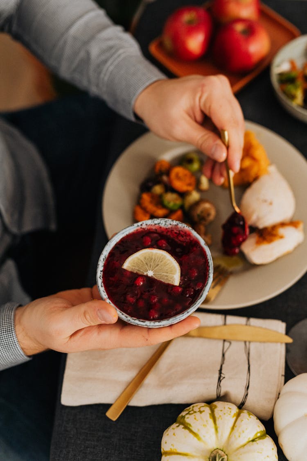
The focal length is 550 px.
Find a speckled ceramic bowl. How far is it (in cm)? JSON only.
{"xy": [144, 226], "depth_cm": 59.6}
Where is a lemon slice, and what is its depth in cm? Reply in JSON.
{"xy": [154, 265], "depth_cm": 57.3}
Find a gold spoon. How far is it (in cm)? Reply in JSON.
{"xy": [229, 173], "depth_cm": 67.6}
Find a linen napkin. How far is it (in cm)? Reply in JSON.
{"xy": [184, 371], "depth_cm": 61.1}
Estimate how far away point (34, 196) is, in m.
0.855
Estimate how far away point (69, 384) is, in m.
0.607
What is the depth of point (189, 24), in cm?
80.7
